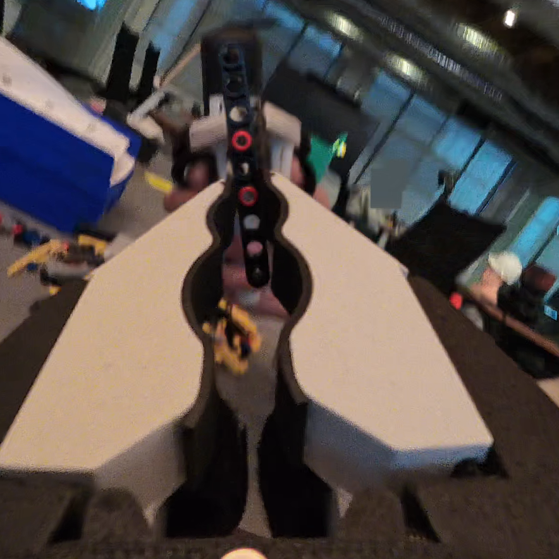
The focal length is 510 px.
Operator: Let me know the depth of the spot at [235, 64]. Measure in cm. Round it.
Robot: About 12 cm from the camera.
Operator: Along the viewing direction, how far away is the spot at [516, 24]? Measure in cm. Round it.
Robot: Somewhere near 468 cm.
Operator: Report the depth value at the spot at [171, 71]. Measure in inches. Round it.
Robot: Roughly 56 in from the viewpoint.
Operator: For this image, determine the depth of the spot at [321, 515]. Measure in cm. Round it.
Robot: About 30 cm from the camera.
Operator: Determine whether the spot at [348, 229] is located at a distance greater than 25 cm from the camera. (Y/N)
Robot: N.
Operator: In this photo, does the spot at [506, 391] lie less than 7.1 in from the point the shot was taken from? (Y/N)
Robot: Y.
